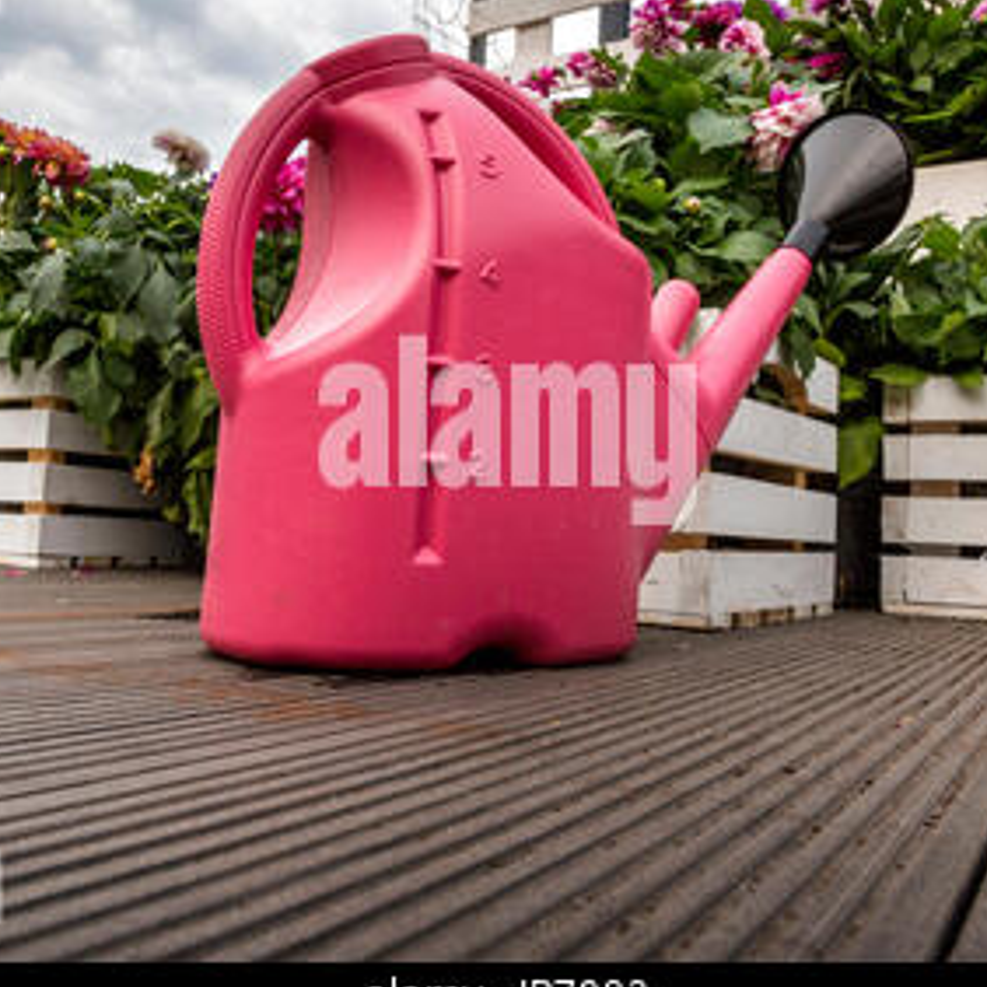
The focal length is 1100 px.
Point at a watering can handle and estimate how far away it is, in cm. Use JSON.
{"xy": [299, 127], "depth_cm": 60.5}
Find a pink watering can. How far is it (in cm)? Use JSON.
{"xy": [467, 372], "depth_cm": 59.5}
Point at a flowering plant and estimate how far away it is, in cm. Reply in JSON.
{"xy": [50, 309], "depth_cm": 116.4}
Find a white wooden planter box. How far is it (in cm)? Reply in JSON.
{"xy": [1, 477], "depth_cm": 123.3}
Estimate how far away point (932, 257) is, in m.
1.13
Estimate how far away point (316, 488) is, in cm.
58.0
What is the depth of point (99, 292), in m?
1.20
